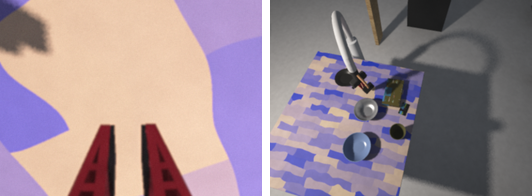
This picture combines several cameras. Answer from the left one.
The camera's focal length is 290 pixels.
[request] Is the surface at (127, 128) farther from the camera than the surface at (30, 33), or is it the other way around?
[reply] The surface at (127, 128).
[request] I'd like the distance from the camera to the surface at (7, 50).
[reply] 13.4 cm.
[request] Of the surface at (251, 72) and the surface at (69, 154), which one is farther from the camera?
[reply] The surface at (69, 154).
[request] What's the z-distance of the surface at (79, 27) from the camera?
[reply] 13.0 cm.
